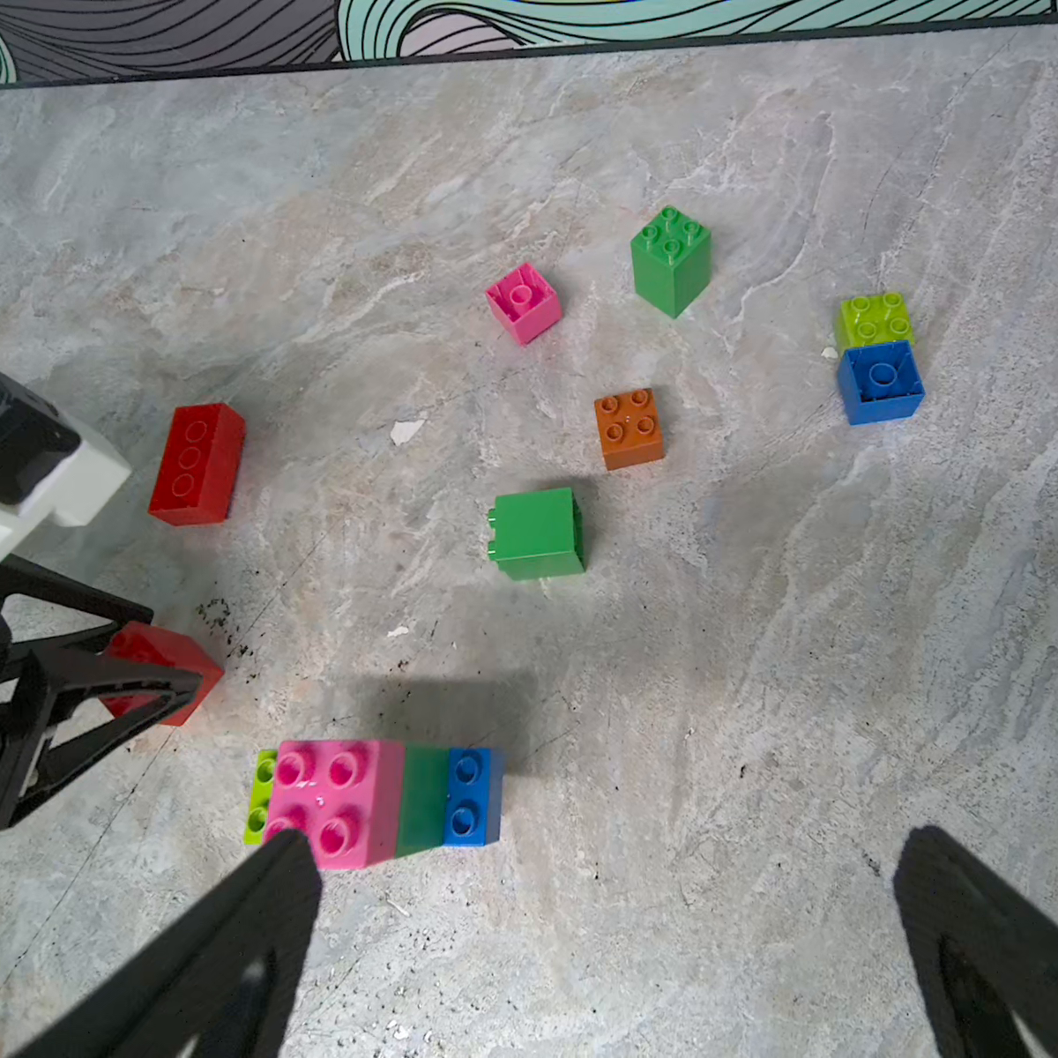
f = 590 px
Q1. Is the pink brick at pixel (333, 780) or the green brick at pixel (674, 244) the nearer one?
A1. The pink brick

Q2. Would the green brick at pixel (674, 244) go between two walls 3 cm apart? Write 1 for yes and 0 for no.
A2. 0

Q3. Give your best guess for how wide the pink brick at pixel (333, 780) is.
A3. Approx. 3.7 cm

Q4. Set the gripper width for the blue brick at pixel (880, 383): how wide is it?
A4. Approx. 4.2 cm

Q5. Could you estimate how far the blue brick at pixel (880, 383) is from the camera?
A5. Approx. 31.9 cm

